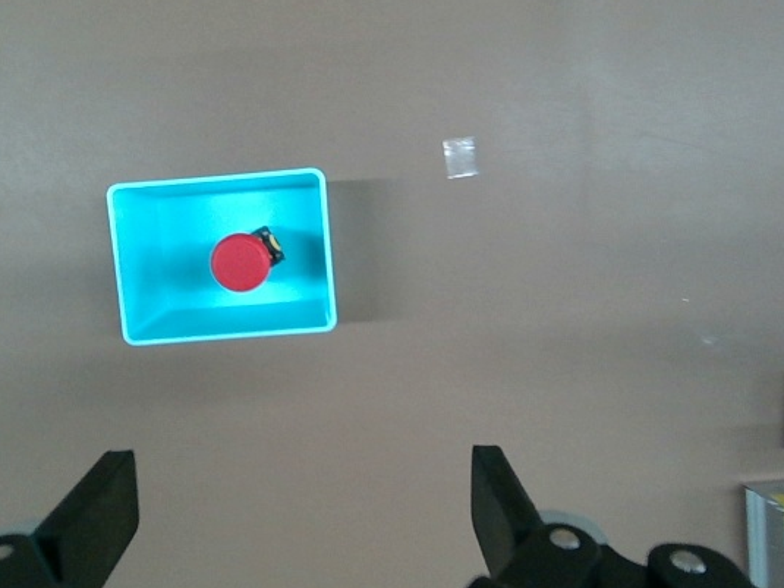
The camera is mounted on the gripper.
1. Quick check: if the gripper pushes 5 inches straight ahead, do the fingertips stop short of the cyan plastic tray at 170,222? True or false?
True
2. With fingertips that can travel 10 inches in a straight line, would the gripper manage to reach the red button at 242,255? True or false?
True
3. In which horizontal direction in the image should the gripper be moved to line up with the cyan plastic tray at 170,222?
Left
